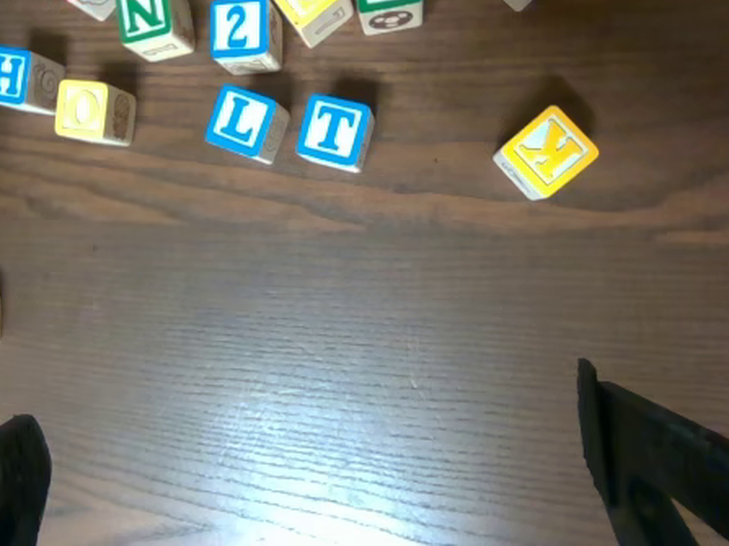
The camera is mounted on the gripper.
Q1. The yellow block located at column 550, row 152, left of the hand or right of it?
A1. Going by the photo, right.

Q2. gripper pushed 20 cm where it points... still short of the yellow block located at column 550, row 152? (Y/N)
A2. N

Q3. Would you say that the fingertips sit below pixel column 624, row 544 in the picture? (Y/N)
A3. N.

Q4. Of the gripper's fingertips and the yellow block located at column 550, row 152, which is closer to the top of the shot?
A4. The yellow block located at column 550, row 152 is closer to the top edge than the gripper's fingertips.

